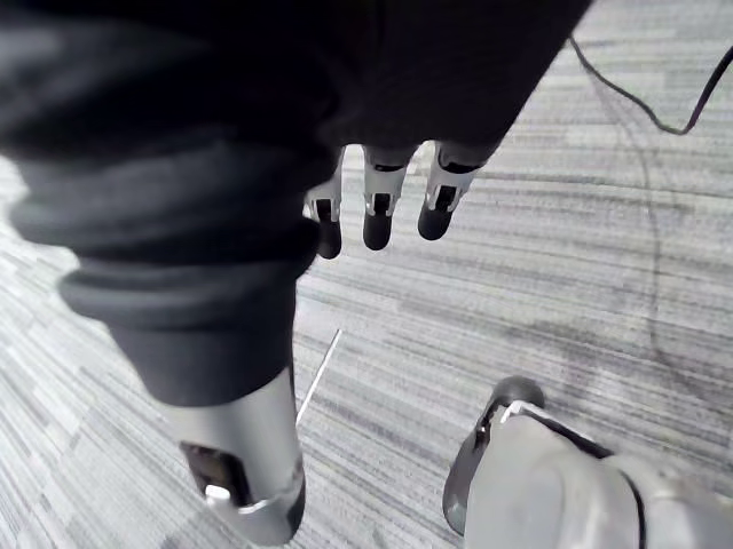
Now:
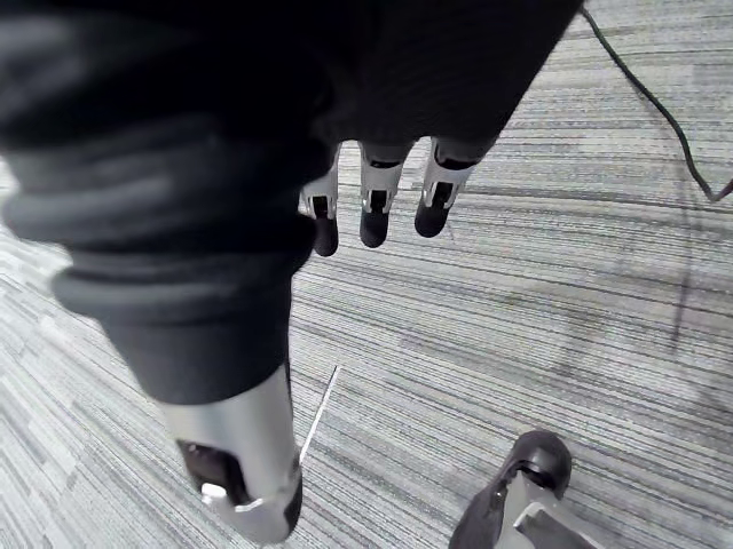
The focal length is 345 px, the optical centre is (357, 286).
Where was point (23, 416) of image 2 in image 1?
[28, 383]
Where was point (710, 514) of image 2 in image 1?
[671, 446]
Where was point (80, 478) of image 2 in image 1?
[83, 438]
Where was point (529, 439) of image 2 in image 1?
[508, 381]
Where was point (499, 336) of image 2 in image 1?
[488, 300]
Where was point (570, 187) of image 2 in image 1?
[555, 172]
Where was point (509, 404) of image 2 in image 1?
[494, 356]
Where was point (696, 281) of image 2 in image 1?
[661, 250]
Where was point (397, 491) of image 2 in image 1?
[391, 435]
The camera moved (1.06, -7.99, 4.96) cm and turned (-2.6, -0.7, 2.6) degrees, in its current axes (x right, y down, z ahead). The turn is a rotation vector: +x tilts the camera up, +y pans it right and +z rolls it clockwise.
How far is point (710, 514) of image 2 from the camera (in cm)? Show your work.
In image 1: (671, 446)
Lens distortion: too large to triangulate
Depth ≈ 32.4 cm
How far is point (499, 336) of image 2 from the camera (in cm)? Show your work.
In image 1: (488, 300)
Lens distortion: small
Without the rotation = (488, 300) rotated by (2.6, 0.7, -2.6) degrees = (493, 278)
Parallax in y = 278 - 336 = -58 px
Pixels from centre = 278 - 286 = -8 px
Depth = (focal length · move down - pixels from centre · move ahead) / parallax = (345 · (-7.99) - (-8) · 4.96) / (-58) = (-2756.55 - (-39.68)) / (-58) = -2716.87 / (-58) = 46.8 cm
